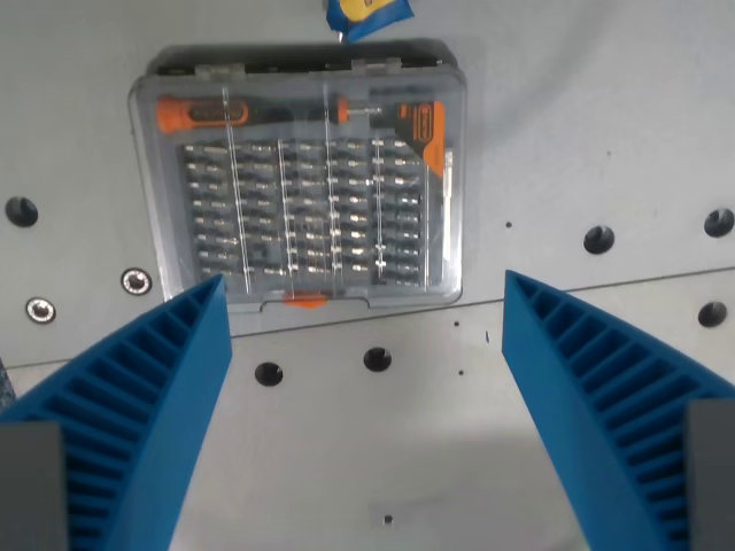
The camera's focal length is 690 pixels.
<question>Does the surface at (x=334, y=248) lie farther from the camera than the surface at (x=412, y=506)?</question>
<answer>No.</answer>
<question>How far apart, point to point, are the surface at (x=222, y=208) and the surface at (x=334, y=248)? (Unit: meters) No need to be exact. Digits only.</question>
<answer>0.07</answer>
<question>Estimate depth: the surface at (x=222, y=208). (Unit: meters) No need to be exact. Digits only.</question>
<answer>0.38</answer>
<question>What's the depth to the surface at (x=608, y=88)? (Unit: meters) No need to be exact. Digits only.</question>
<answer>0.37</answer>
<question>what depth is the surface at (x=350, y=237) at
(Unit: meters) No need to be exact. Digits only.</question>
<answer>0.39</answer>
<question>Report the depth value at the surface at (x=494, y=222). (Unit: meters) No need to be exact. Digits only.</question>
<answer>0.40</answer>
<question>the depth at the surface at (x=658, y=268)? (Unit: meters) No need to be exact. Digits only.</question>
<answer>0.42</answer>
